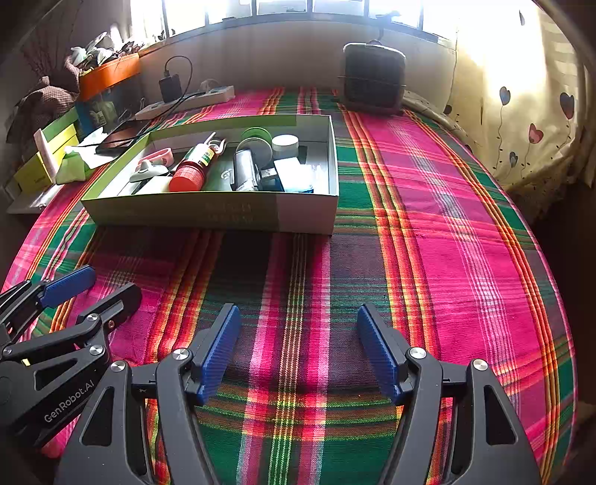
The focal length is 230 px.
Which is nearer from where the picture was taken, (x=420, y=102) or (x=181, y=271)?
(x=181, y=271)

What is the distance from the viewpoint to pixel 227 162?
0.739 feet

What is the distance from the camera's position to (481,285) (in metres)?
0.13

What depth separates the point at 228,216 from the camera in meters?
0.15

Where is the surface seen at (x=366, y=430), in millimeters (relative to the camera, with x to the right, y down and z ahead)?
(35, 89, 84)

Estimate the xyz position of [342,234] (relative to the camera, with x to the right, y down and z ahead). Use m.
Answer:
(0.033, -0.012, 0.162)

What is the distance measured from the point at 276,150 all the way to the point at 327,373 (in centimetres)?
19.7

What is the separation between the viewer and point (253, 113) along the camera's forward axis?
1.098 ft

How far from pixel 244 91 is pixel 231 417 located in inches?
24.47

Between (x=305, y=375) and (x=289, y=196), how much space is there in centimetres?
10.1

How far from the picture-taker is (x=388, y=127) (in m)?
0.30

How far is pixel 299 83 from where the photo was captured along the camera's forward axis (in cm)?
47.6

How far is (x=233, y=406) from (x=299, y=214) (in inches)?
4.73

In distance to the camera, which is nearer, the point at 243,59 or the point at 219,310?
the point at 219,310

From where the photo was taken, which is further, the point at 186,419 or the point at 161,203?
the point at 161,203

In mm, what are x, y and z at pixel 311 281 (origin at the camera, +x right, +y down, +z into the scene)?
(9, 19, 139)

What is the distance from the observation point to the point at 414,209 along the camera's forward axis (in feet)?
0.59

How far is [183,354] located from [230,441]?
0.06 metres

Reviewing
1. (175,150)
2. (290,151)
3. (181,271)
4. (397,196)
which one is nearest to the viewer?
(181,271)

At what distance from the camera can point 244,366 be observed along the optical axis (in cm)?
10.7

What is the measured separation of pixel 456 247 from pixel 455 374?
125 mm

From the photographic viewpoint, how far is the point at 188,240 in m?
0.16

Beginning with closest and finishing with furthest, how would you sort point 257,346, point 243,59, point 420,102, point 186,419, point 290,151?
point 186,419 < point 257,346 < point 290,151 < point 420,102 < point 243,59
